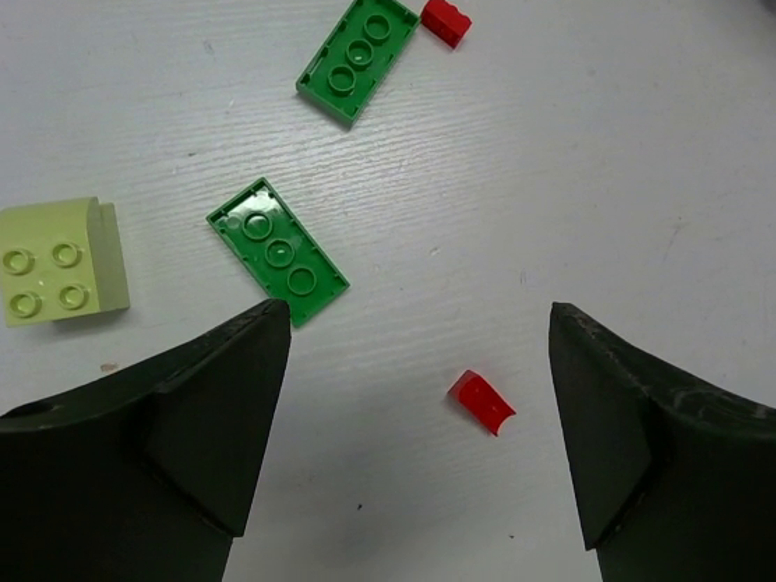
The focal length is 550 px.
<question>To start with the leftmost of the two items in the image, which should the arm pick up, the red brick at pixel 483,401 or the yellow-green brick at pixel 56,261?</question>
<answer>the yellow-green brick</answer>
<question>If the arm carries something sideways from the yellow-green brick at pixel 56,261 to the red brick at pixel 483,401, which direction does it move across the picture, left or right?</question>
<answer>right</answer>
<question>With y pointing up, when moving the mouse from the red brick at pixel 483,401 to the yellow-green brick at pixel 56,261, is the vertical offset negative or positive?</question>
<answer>positive</answer>
